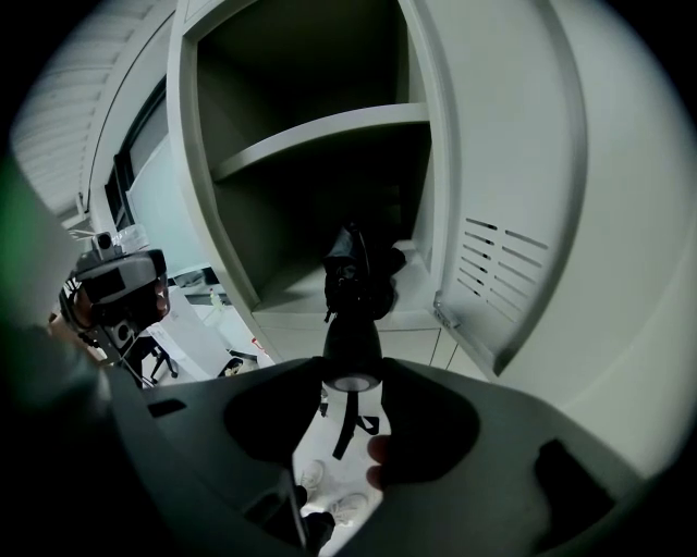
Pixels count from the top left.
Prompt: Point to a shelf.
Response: (328, 131)

